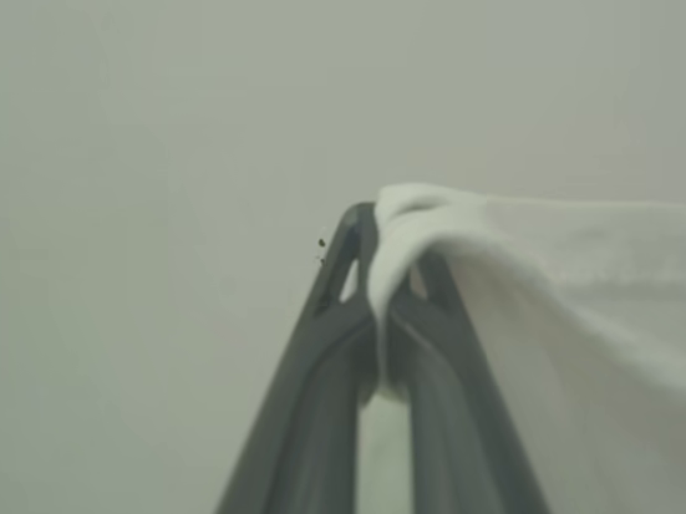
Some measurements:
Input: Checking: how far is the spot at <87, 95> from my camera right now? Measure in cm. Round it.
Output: 36 cm
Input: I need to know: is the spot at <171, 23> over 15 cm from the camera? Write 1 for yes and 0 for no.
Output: 1
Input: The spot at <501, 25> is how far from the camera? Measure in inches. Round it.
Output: 14 in
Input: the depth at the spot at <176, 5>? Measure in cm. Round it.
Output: 35 cm
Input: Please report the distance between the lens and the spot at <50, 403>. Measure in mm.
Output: 380 mm
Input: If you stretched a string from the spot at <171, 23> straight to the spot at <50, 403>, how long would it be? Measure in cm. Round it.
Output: 23 cm
